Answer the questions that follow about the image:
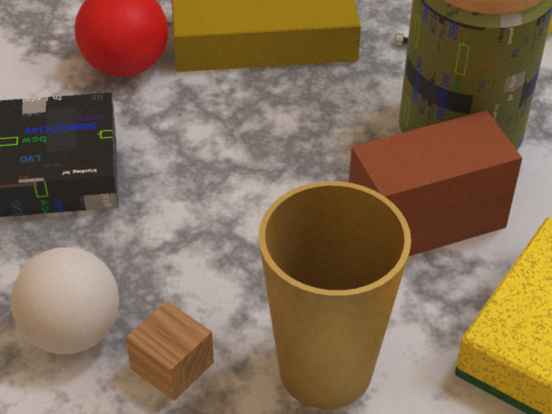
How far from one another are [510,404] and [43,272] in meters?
0.252

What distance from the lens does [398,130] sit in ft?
2.429

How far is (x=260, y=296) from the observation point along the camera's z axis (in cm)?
64.7

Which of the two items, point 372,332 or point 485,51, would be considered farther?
point 485,51

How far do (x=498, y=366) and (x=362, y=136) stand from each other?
207 millimetres

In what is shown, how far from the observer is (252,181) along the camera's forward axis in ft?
2.324

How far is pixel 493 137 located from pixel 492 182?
0.086 ft

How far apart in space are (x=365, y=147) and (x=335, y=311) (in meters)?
0.151

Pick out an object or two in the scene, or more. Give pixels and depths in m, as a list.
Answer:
- block (443,178): 0.629 m

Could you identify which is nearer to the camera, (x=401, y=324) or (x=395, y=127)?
(x=401, y=324)

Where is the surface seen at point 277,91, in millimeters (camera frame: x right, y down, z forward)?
(1, -77, 765)

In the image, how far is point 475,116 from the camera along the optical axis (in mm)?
664

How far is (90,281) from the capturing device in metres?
0.588

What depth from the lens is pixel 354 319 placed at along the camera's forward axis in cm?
52.8

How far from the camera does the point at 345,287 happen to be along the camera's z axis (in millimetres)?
600

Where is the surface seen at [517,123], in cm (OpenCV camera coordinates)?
(14.8, -5.1, 69.6)

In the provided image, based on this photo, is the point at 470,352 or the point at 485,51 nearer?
the point at 470,352

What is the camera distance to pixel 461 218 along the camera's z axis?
2.166 feet
